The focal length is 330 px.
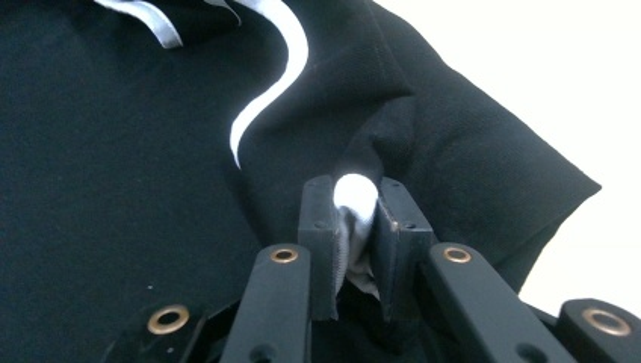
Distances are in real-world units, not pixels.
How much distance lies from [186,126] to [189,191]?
38mm

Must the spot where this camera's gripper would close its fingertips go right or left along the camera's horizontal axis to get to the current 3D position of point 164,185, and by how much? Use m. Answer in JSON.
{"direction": "left", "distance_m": 0.088}

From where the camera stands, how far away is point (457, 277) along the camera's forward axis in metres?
0.062

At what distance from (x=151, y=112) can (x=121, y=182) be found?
0.042 metres

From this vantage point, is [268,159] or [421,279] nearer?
[421,279]

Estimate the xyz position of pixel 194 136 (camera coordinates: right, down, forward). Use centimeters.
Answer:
(-6.7, -2.4, 17.6)

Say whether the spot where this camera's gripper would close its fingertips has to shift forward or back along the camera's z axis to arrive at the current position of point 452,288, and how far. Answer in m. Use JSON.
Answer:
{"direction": "back", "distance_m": 0.053}

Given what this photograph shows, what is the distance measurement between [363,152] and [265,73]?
90 millimetres

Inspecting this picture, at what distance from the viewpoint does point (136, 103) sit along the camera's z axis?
18.5 cm

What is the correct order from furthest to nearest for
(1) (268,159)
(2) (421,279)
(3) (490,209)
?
(1) (268,159)
(3) (490,209)
(2) (421,279)

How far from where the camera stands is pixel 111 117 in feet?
0.596

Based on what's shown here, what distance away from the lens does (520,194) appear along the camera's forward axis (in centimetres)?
12.3

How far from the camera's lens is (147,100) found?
0.186 meters

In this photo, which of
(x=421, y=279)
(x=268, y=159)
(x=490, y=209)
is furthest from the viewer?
(x=268, y=159)

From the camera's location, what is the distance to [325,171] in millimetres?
156

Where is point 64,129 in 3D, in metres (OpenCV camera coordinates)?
(-0.140, -0.028, 0.179)

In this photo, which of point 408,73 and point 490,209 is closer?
point 490,209

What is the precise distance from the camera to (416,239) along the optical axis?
2.93 inches

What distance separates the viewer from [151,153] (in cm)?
17.3

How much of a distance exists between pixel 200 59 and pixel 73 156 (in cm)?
8.8

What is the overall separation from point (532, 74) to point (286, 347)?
211mm

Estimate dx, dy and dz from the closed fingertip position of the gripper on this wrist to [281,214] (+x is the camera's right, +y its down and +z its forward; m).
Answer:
(-0.026, 0.008, 0.033)

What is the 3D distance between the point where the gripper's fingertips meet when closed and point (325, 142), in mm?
57

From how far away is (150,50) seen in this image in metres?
0.201

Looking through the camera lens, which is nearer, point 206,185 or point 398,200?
point 398,200

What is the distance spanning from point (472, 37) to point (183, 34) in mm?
178

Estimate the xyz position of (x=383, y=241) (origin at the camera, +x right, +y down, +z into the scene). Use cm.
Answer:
(1.6, 1.5, 8.3)
